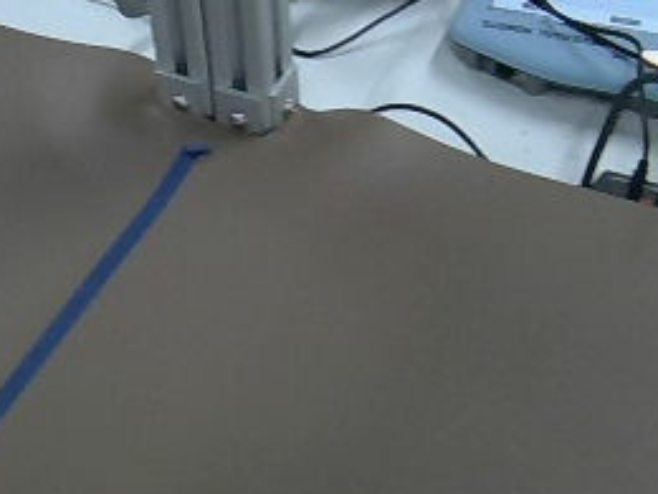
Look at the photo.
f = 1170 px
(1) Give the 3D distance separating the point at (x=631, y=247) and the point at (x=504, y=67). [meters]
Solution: 0.259 meters.
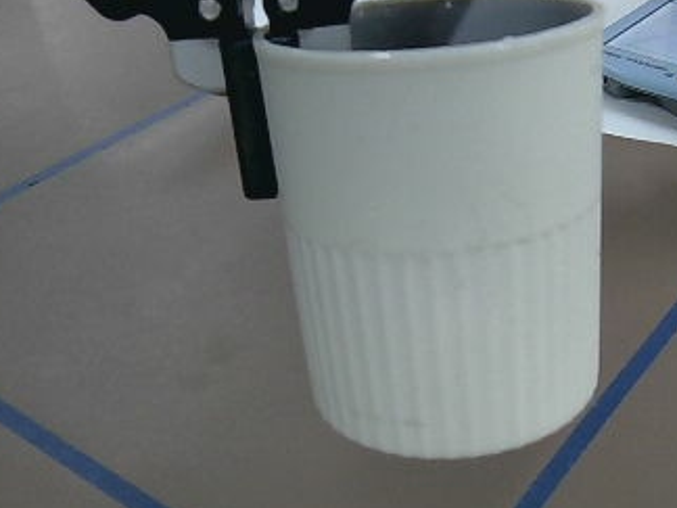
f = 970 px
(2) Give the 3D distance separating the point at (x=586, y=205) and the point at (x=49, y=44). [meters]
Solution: 0.675 meters.
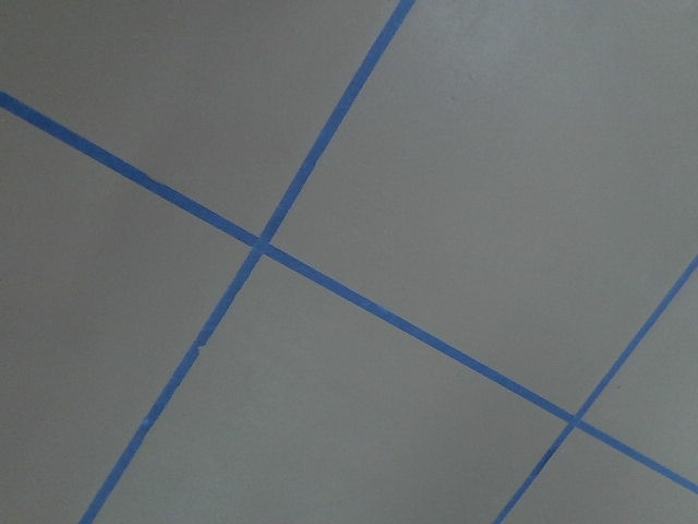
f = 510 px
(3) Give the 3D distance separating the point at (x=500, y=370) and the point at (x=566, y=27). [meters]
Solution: 0.317 meters.
